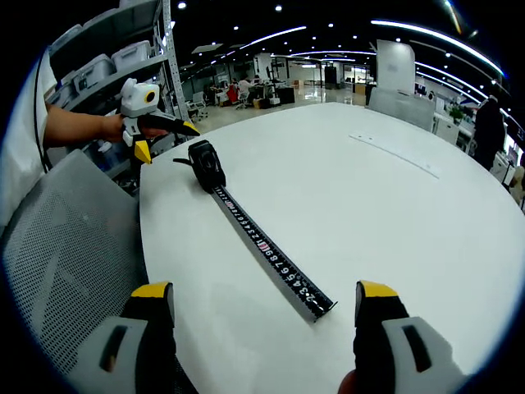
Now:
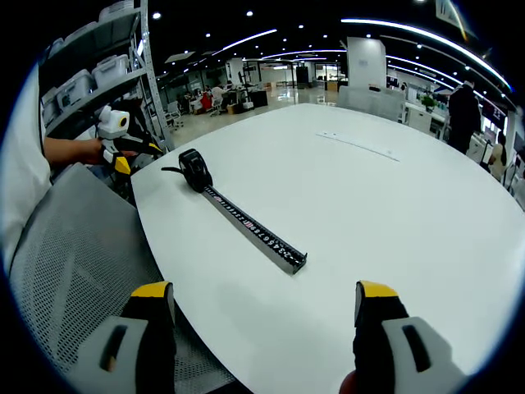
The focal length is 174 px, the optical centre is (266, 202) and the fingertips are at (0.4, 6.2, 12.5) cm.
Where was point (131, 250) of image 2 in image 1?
[122, 249]
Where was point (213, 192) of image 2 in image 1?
[225, 195]
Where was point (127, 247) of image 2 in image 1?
[119, 245]
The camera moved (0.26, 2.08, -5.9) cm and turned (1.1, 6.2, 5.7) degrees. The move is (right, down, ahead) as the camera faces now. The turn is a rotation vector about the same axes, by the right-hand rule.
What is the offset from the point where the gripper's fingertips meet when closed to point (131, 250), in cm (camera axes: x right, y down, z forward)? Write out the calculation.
Same point in image 1: (122, 249)
Lens distortion: too large to triangulate
Estimated depth ~ 22.7 cm
Right of the camera ~ -23.4 cm
Down from the camera ~ 8.3 cm
Offset = (right, down, depth) - fingertips = (-23.4, 8.3, 22.7) - (0.4, 6.2, 12.5) = (-23.8, 2.1, 10.2) cm
Is that point where the fingertips would close? no
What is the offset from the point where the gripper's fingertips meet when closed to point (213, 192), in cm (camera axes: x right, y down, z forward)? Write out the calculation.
Same point in image 1: (225, 195)
Lens distortion: small
Without the rotation = (225, 195) rotated by (-1.1, -6.2, -5.7) degrees = (204, 203)
Parallax in y = 203 - 192 = 11 px
Pixels from centre = 203 - 202 = 1 px
Depth = (focal length * move down - pixels from centre * move ahead) / parallax = (174 * 2.08 - 1 * (-5.9)) / 11 = (361.92 - (-5.9)) / 11 = 367.82 / 11 = 33.4 cm
Right of the camera ~ -10.4 cm
Down from the camera ~ -2.1 cm
Offset = (right, down, depth) - fingertips = (-10.4, -2.1, 33.4) - (0.4, 6.2, 12.5) = (-10.8, -8.3, 20.9) cm
Is that point where the fingertips would close? no
